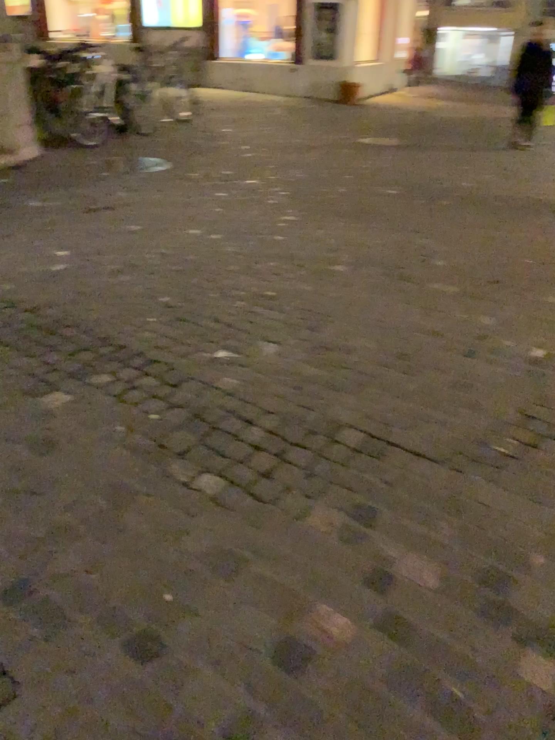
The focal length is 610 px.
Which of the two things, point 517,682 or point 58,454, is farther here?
point 58,454

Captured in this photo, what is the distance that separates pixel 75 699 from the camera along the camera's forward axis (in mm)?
1271

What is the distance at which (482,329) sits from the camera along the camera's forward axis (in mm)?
3008

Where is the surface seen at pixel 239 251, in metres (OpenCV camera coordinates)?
(-0.23, -0.70, 3.88)

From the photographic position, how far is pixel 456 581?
1.60m

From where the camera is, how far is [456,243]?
4.25 metres

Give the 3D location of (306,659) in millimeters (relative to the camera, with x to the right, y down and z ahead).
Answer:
(67, 667, 1377)

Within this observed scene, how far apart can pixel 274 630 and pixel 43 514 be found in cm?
75

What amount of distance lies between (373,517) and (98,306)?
1.87 m

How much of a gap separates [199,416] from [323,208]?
3.07 meters

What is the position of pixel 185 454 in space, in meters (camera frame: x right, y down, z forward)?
(-0.30, 0.30, 2.02)

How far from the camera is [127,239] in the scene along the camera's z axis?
406 centimetres

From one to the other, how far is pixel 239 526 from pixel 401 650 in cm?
55

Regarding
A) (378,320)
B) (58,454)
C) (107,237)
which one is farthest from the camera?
(107,237)

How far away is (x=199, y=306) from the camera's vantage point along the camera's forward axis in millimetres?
3090

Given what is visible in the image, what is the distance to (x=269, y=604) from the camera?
150 centimetres

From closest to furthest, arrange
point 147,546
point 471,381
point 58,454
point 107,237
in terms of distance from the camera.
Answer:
point 147,546, point 58,454, point 471,381, point 107,237

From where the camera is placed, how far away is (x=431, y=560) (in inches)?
65.0

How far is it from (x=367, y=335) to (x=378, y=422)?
0.72 metres

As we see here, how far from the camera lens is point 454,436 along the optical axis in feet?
7.17

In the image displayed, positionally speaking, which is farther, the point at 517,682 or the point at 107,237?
the point at 107,237

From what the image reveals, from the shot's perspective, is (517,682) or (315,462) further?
(315,462)

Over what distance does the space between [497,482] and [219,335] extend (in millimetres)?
1374
